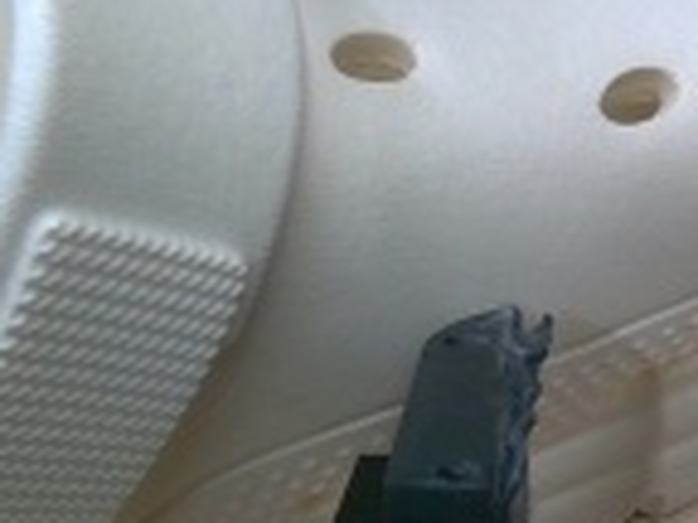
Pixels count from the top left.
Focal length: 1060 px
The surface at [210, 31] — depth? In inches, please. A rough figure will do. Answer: About 3 in.
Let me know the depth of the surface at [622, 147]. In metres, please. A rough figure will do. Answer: The camera is 0.09 m from the surface at [622, 147].
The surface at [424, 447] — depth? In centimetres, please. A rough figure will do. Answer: 8 cm from the camera.
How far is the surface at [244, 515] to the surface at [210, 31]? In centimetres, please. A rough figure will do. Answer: Close to 4 cm.
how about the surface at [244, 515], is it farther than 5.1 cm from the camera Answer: yep
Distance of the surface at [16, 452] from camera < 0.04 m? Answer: nope
